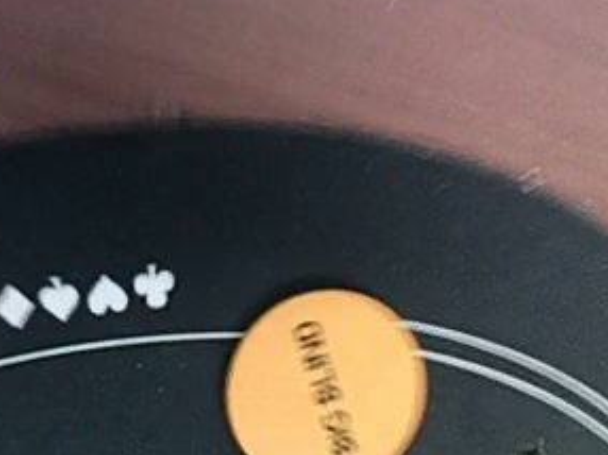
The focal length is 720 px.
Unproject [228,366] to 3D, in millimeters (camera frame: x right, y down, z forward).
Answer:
(-17, 33, 168)

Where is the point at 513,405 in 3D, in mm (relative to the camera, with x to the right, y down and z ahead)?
(58, 49, 190)

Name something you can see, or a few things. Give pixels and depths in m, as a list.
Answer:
- orange button disc (328,390): 0.173 m

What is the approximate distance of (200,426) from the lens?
0.165 m

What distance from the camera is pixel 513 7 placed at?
0.677 ft

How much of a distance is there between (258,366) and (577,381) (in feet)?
0.314

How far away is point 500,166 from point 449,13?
0.152 feet

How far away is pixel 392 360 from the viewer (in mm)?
178

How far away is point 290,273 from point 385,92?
5.6 cm

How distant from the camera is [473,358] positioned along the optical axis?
0.615 ft

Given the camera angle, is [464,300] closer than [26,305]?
No

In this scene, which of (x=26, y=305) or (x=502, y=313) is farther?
(x=502, y=313)

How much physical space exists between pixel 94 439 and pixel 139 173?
0.211 feet

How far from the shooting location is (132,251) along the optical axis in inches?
6.47

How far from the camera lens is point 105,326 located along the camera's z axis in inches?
6.34

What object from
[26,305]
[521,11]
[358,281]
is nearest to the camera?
[26,305]

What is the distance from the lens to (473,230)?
0.626ft

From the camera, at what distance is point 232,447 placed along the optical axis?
167 mm
